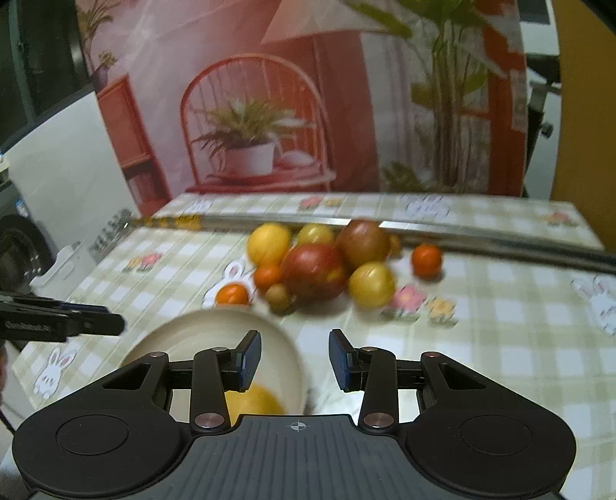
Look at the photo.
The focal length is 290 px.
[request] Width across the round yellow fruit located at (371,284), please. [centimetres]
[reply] About 5.2 cm across.
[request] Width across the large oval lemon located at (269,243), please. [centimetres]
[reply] About 6.0 cm across.
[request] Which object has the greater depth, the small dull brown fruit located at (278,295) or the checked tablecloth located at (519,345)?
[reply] The small dull brown fruit is farther.
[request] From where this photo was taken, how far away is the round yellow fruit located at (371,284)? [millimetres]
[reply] Maybe 294 mm.
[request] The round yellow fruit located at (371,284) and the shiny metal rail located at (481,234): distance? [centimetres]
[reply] 18.6 cm or so.
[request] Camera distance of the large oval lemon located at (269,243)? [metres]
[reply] About 0.382 m.
